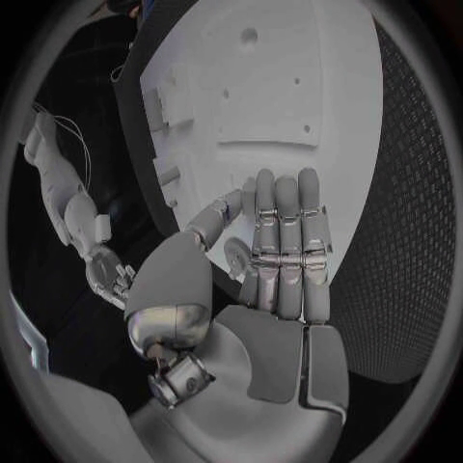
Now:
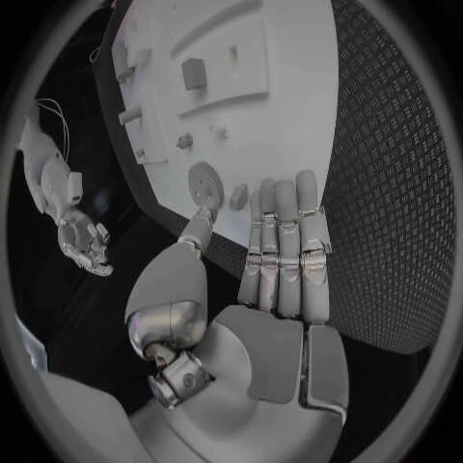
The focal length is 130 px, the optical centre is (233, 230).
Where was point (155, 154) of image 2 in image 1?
[190, 212]
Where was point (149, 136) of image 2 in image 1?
[185, 196]
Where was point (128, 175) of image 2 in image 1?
[149, 200]
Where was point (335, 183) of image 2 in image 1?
[337, 281]
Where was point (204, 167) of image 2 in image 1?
[242, 247]
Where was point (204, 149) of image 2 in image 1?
[242, 232]
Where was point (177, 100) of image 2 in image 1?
[220, 186]
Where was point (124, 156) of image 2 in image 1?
[147, 185]
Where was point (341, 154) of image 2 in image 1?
[345, 268]
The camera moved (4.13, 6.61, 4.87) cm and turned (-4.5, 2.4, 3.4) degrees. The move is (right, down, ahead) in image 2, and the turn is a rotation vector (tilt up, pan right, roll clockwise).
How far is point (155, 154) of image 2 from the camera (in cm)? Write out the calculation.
Same point in image 1: (190, 212)
Lens distortion: too large to triangulate
Estimated depth ≈ 19.2 cm
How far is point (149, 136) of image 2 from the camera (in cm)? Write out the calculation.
Same point in image 1: (185, 196)
Lens distortion: too large to triangulate
Estimated depth ≈ 17.2 cm
